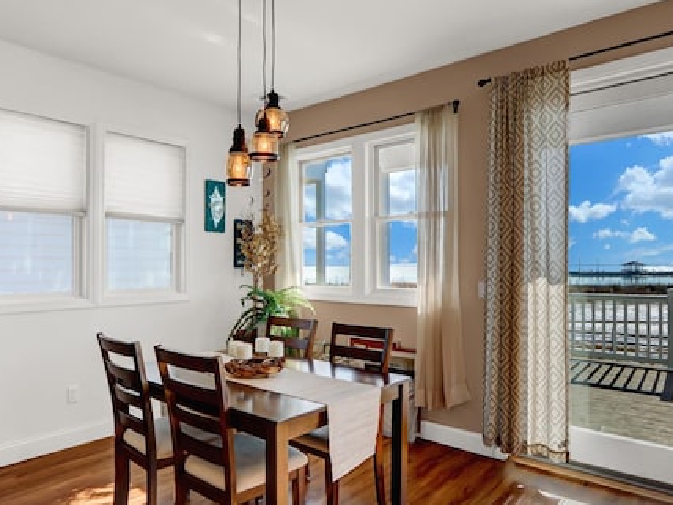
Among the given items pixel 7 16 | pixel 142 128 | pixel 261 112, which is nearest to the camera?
pixel 261 112

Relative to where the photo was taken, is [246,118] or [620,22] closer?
[620,22]

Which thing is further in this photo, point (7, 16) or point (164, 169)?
point (164, 169)

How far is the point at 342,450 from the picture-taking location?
2.09 m

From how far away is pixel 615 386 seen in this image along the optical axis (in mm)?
3206

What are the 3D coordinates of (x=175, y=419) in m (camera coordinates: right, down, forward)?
(-0.68, 0.70, 2.02)

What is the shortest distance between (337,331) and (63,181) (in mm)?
2262

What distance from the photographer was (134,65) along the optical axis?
3.51 metres

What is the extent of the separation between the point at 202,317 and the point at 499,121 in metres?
2.86

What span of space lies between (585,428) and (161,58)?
3753 mm

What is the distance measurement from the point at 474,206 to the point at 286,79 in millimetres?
1769

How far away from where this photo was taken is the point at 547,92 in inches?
125

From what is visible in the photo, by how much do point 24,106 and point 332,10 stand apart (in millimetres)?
2136

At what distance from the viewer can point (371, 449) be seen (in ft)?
7.48

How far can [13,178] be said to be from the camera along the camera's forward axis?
10.3 ft

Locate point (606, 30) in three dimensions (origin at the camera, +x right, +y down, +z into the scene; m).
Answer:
(1.58, -1.31, 3.09)

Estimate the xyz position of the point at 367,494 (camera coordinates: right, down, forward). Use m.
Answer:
(0.17, 1.39, 2.85)

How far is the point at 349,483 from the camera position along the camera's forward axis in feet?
9.82

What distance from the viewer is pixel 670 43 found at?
2.90 m

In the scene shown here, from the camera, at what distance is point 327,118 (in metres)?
4.47

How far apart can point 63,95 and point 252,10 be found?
1589 mm

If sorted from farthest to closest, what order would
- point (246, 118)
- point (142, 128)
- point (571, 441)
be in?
point (246, 118) → point (142, 128) → point (571, 441)
